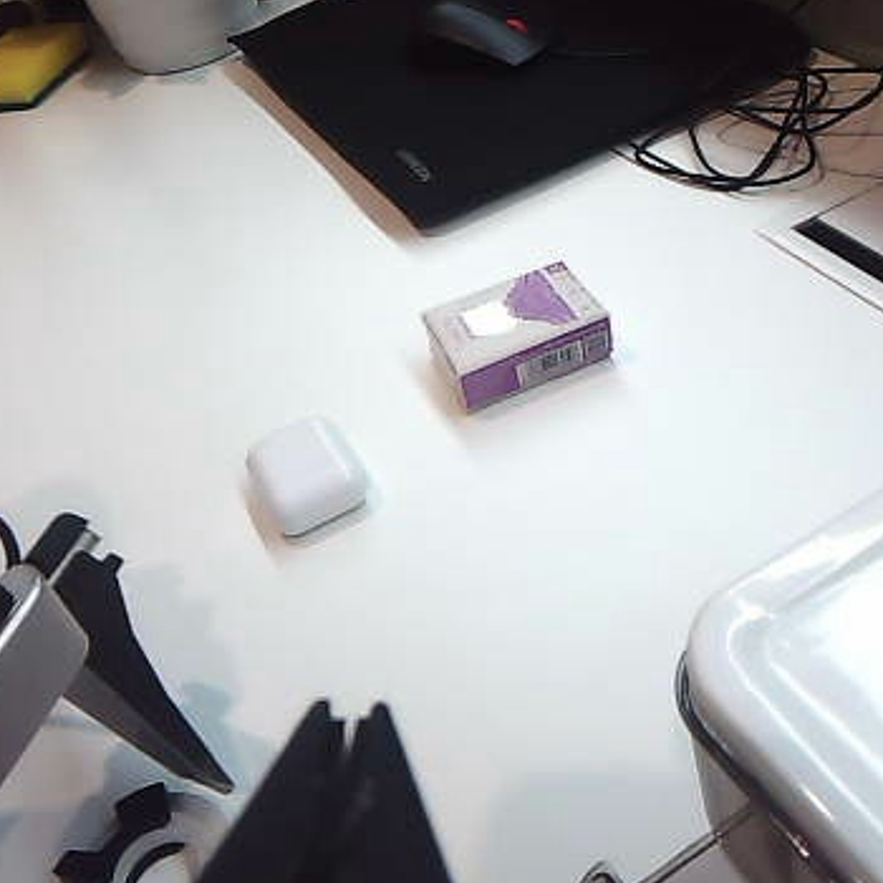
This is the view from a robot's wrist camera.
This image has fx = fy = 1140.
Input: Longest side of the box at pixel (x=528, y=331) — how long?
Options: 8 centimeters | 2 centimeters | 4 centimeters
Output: 8 centimeters
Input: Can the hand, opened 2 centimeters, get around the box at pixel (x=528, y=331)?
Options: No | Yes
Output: No
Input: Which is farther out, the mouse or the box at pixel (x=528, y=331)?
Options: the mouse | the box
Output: the mouse
